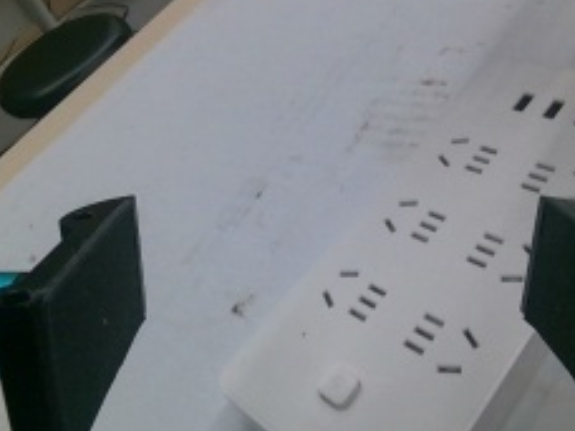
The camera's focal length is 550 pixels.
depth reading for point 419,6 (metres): 0.393
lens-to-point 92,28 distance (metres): 1.156
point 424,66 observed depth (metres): 0.345
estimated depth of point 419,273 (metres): 0.212
